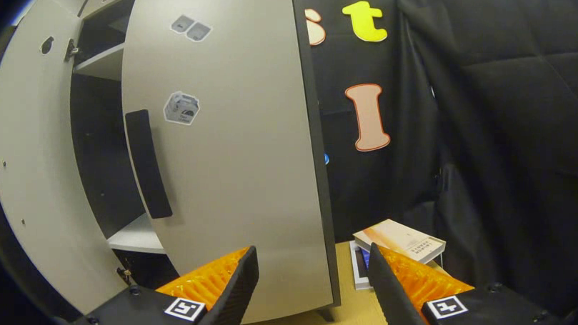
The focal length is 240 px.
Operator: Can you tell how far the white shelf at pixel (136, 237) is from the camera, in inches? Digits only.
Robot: 16.2
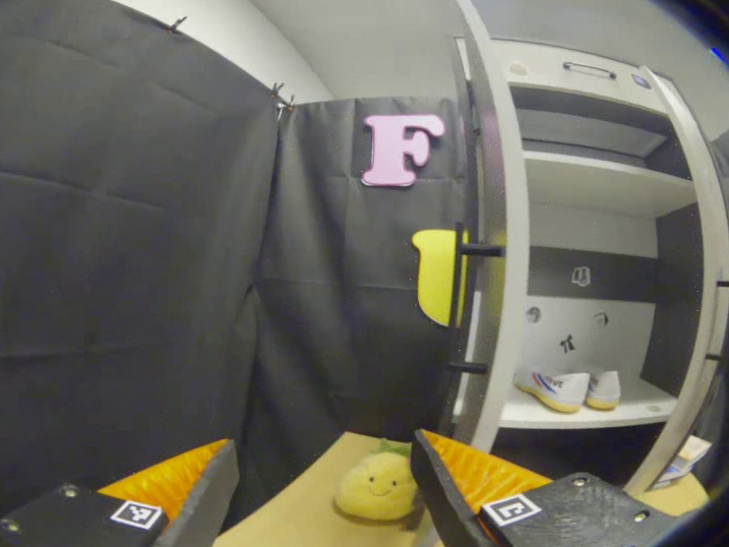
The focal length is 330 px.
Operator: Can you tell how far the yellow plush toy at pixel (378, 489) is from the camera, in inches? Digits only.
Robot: 22.0
